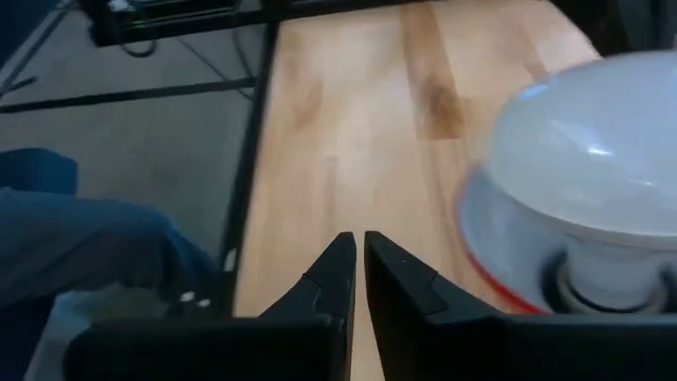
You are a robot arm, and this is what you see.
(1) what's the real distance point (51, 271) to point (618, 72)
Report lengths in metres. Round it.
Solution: Roughly 0.70 m in a straight line.
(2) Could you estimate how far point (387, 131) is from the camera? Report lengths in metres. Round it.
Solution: Its depth is about 0.34 m.
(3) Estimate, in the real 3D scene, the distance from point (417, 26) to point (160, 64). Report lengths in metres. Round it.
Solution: Straight line: 1.59 m.
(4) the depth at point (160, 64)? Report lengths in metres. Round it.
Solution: I'd estimate 1.63 m.
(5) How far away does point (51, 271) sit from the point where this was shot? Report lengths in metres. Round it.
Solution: That's 0.53 m.
